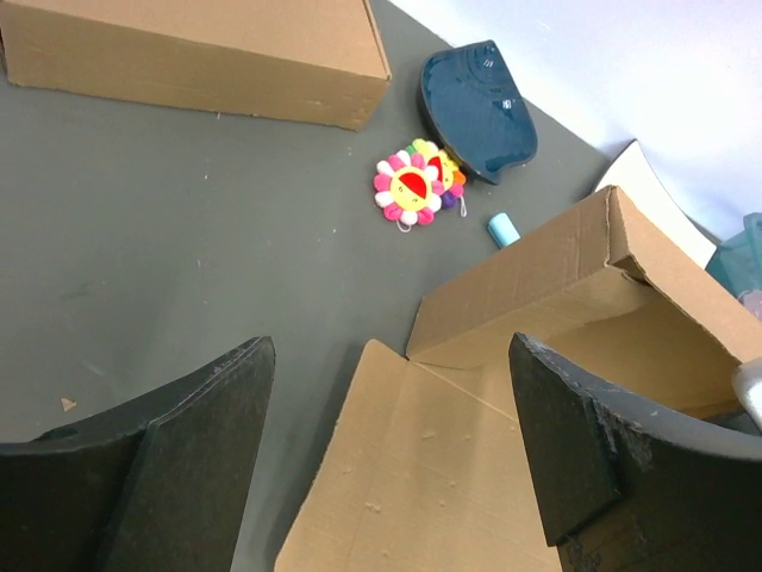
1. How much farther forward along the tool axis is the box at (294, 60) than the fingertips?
264 millimeters
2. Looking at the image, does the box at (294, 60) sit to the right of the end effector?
No
